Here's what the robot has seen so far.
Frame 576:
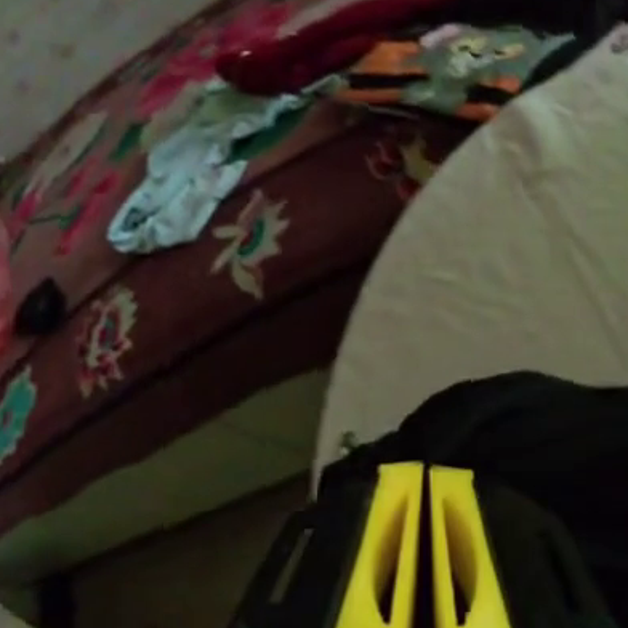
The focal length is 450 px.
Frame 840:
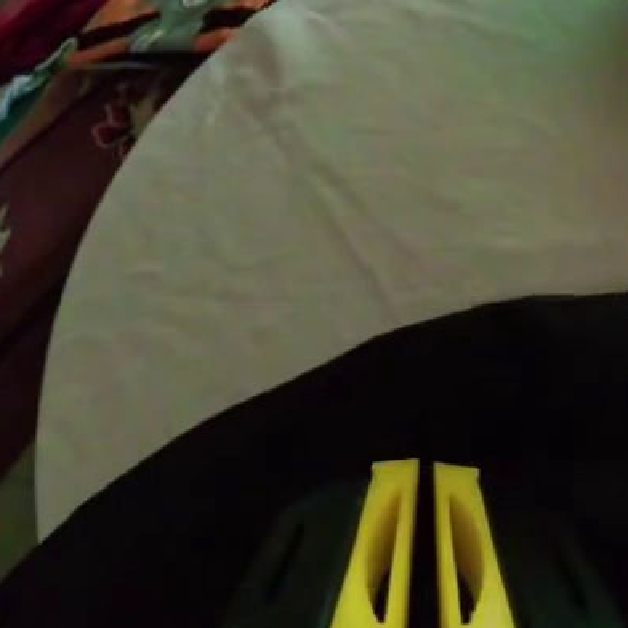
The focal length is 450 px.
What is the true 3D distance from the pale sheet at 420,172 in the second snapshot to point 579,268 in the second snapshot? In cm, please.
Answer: ~9.2 centimeters
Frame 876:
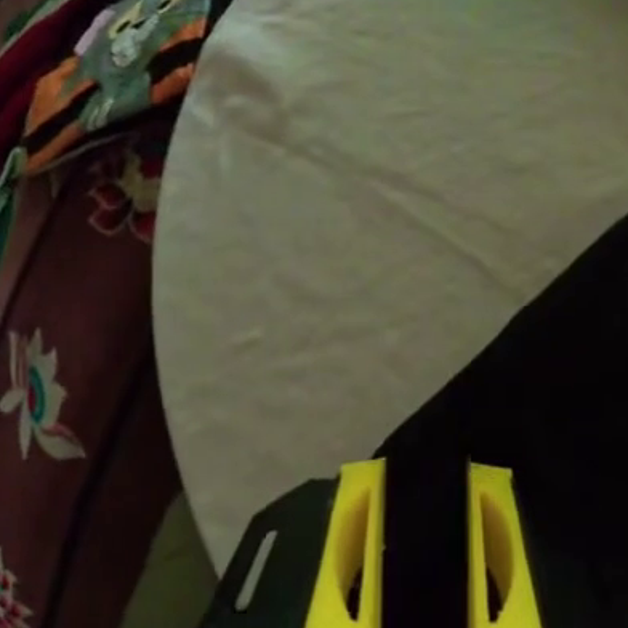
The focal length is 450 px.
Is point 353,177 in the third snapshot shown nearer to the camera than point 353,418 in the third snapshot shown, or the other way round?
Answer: point 353,418 in the third snapshot shown
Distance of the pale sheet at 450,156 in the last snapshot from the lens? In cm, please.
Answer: ~21.2 centimeters
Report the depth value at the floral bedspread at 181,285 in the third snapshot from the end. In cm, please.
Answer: ~60.3 centimeters
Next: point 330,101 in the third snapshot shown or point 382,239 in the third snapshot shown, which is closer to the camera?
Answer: point 382,239 in the third snapshot shown
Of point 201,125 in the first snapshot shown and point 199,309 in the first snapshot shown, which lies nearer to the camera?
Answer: point 199,309 in the first snapshot shown
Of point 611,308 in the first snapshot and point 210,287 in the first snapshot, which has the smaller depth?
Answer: point 611,308 in the first snapshot
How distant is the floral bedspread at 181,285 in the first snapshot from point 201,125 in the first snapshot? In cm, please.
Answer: ~36.6 centimeters
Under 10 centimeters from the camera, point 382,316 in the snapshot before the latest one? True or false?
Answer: false
